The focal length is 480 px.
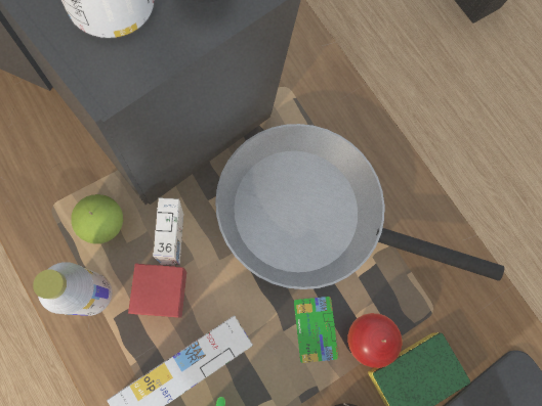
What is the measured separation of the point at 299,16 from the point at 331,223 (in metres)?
0.36

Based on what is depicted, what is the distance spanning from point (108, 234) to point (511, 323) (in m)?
0.59

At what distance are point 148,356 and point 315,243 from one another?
0.919 feet

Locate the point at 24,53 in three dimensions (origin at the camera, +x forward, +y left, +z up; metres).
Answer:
(0.618, 0.325, 0.197)

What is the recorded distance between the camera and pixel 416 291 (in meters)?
0.71

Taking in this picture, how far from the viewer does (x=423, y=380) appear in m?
0.65

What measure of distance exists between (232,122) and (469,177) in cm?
118.4

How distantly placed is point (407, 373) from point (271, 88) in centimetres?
42.5

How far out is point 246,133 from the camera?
2.407ft

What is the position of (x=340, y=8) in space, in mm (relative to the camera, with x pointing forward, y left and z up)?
(1701, -248, 693)

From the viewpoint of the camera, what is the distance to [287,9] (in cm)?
47.5

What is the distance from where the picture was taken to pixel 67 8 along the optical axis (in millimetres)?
401

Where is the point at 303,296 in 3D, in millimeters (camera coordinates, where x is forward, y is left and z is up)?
(688, -47, -133)

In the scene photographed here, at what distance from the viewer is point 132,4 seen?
39.5 centimetres

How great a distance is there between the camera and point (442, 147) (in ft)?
5.28

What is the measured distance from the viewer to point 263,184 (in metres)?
0.72

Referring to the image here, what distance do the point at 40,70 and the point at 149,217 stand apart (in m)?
0.26

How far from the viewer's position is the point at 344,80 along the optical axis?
780 mm
